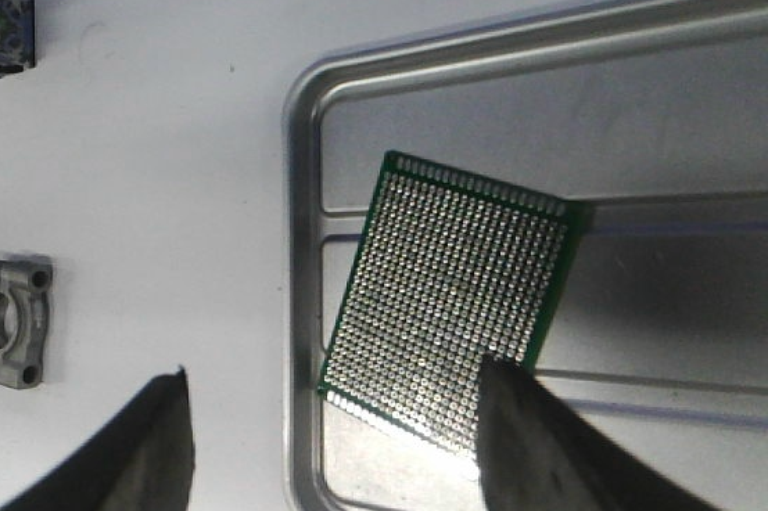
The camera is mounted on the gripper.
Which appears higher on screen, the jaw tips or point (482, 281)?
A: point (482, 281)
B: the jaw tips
A: point (482, 281)

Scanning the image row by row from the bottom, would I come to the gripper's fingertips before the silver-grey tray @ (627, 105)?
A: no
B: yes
B: yes

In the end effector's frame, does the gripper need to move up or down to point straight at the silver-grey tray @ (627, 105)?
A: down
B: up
B: up

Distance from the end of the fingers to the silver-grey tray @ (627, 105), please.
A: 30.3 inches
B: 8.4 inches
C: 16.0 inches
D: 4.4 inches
D: 4.4 inches

